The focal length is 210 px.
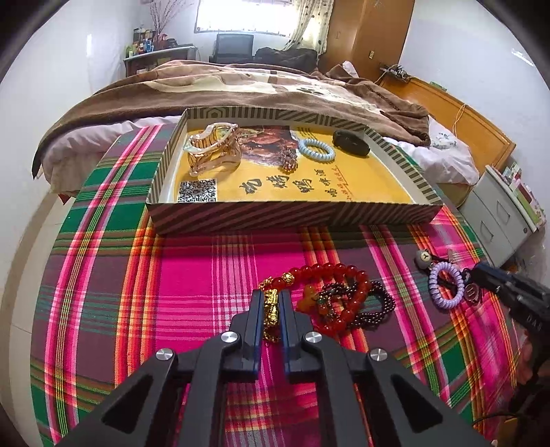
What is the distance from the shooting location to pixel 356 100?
1023mm

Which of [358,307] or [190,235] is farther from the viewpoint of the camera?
[190,235]

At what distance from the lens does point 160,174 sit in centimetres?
16.2

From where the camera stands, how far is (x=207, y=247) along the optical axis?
158 mm

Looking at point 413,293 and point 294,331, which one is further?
point 413,293

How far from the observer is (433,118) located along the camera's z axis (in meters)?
1.049

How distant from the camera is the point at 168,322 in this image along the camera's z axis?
0.383 ft

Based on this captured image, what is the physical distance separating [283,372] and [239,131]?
0.310m

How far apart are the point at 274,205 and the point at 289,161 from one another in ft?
0.379

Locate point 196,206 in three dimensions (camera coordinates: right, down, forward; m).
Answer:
(-0.053, -0.024, 0.140)

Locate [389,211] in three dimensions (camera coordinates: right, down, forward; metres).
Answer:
(0.117, -0.029, 0.187)

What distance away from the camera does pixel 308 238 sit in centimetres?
17.9

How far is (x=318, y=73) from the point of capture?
1461mm

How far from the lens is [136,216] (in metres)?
0.165

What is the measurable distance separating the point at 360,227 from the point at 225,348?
17.7 cm

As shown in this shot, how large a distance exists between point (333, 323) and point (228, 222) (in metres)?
0.105

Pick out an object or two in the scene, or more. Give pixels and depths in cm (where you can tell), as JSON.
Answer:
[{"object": "gold bracelet", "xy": [272, 311]}, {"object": "box", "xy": [292, 220], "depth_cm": 17.2}]

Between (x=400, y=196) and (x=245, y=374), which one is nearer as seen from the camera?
(x=245, y=374)
